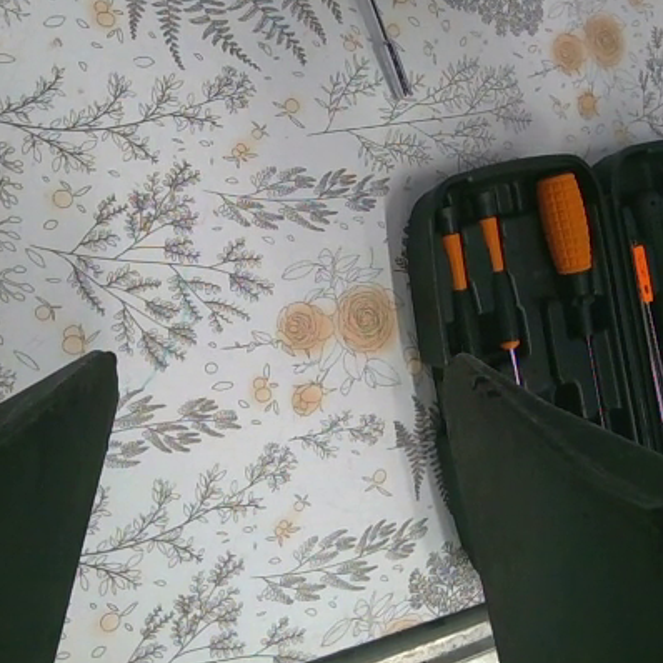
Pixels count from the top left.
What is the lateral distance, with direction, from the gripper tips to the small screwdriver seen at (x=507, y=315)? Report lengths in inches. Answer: right: 5.1 inches
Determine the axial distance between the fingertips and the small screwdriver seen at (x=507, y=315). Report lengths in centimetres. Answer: ~14.7 centimetres
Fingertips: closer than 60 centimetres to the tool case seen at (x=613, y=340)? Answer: yep
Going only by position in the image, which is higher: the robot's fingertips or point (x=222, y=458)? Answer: the robot's fingertips
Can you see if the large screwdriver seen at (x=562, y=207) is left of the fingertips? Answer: nope
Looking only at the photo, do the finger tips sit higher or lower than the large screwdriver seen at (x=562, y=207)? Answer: lower
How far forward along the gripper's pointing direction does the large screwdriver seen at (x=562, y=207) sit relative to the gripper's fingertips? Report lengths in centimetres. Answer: ~21.0 centimetres
